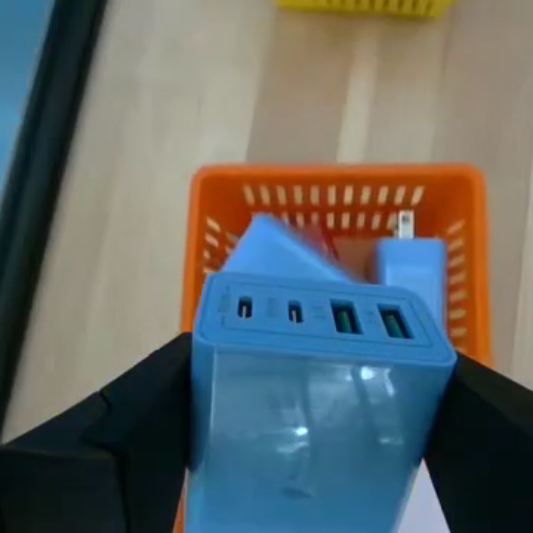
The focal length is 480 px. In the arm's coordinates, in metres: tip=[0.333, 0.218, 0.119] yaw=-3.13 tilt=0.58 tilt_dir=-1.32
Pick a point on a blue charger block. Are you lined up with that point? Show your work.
Blue charger block: pixel (319, 388)
Where the gripper would land: (300, 354)
Offset right in the image ≈ 0.005 m
Offset up in the image ≈ -0.007 m
Image right, in the arm's axes = (cos(yaw), sin(yaw)) = (cos(-3.13), sin(-3.13)) = (-1.000, -0.012)
Image up, in the arm's axes = (-sin(yaw), cos(yaw)) = (0.012, -1.000)
Move = offset right × image right + offset up × image up = 0.005 × (-1.000, -0.012) + (-0.007) × (0.012, -1.000) = (-0.005, 0.007) m
Goal = tip + move = (0.333, 0.218) + (-0.005, 0.007) = (0.328, 0.225) m
Distance to move = √((-0.005)² + 0.007²) = 0.009 m
Lined up (within 0.02 m)? 0.009 < 0.02, so yes
